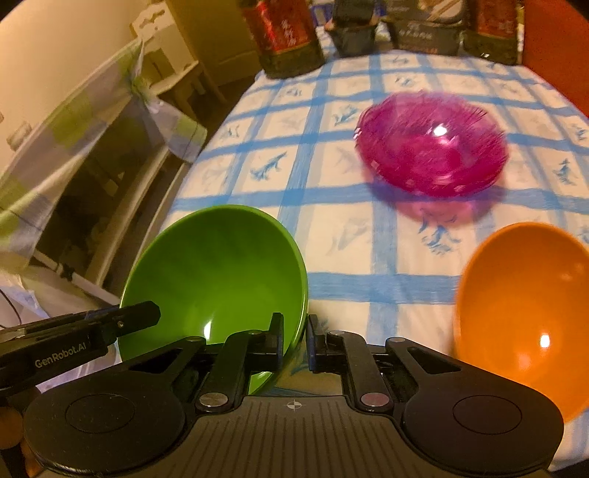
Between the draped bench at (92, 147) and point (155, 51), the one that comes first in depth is the draped bench at (92, 147).
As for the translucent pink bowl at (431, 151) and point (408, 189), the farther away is the translucent pink bowl at (431, 151).
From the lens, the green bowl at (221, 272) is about 21.0 centimeters away.
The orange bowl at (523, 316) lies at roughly 17.6 centimeters from the camera.
